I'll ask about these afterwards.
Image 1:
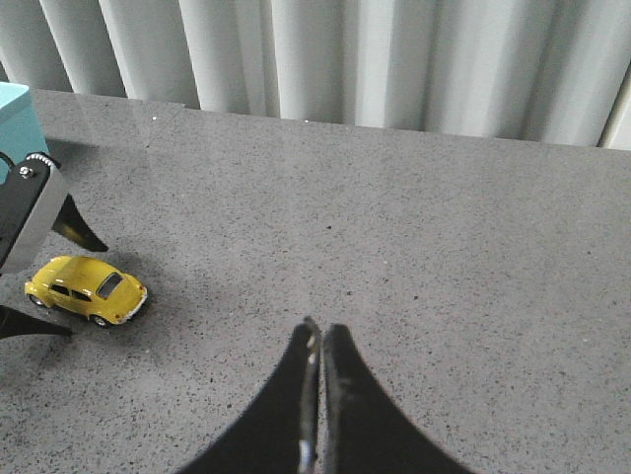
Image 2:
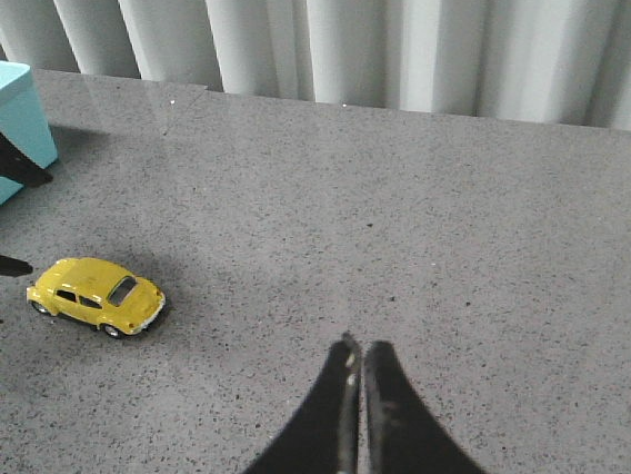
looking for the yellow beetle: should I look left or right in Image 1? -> left
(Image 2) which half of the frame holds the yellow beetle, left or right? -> left
